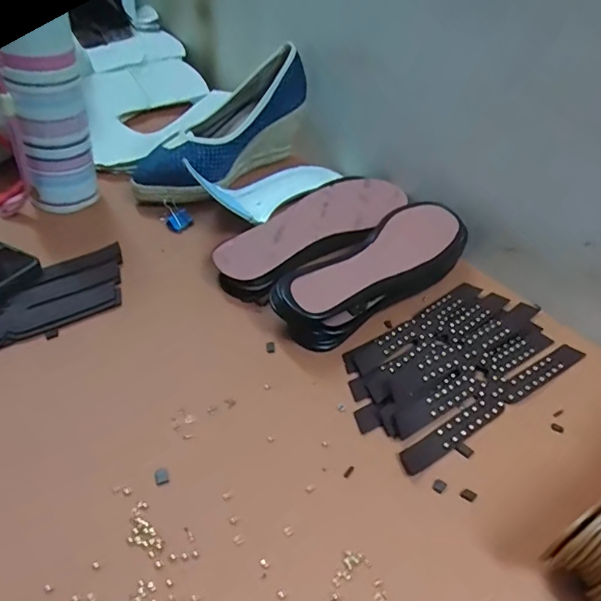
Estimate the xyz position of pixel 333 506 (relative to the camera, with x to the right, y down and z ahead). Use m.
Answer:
(0.022, 0.138, 0.343)

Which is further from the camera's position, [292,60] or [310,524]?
[292,60]

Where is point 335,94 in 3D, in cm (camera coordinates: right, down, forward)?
(3.9, -23.5, 57.9)

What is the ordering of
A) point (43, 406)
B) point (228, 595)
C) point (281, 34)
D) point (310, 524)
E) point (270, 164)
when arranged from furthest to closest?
point (270, 164) → point (281, 34) → point (43, 406) → point (310, 524) → point (228, 595)

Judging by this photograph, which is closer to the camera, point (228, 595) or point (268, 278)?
point (228, 595)

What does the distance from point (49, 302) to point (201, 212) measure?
0.182 meters

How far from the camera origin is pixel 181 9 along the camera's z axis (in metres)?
0.702

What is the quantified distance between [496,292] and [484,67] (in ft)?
0.713

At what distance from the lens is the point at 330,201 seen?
1.758 feet

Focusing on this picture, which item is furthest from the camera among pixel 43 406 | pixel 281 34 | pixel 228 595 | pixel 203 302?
pixel 281 34

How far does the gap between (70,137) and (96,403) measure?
0.240 metres

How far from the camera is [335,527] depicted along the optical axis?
0.332 m

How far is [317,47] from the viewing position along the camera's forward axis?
0.555 metres

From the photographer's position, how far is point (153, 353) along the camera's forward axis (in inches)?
18.37

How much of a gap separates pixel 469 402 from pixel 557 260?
18.9 centimetres

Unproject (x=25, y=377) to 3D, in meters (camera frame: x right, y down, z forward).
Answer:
(-0.216, 0.060, 0.399)

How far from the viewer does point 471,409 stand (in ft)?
1.333

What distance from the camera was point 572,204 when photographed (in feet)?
1.592

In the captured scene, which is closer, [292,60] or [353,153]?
[292,60]

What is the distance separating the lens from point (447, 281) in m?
0.505

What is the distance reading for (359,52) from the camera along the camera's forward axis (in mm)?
551

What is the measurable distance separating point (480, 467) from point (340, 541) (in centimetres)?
12.4

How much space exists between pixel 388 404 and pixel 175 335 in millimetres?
205
